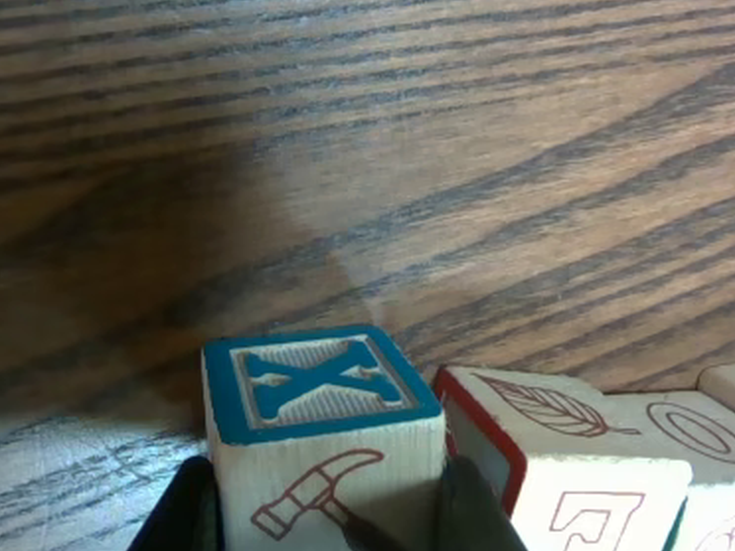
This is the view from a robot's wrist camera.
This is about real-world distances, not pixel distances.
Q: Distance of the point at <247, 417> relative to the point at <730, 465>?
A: Approximately 8.1cm.
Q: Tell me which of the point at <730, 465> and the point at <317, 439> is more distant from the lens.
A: The more distant is the point at <730, 465>.
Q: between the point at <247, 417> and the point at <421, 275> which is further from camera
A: The point at <421, 275> is deeper.
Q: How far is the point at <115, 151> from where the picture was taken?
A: Somewhere near 8.7cm.
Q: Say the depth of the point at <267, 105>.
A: The depth is 9.2cm.
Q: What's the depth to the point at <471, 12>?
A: That's 9.7cm.
